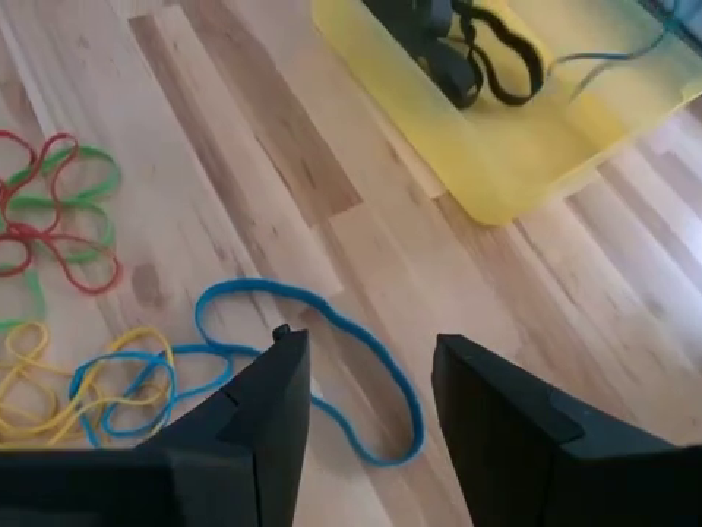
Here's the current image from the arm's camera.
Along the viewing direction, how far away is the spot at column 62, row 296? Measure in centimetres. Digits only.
27.5
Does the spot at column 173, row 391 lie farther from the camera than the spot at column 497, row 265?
No.
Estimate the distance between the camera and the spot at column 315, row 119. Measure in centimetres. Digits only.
35.2
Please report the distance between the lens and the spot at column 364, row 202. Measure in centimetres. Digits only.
33.0
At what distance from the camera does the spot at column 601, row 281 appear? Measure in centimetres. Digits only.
33.2
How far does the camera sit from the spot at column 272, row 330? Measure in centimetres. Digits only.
28.6
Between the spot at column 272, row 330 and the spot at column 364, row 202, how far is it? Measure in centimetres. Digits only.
10.9
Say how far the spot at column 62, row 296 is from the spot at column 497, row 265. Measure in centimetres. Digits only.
27.7
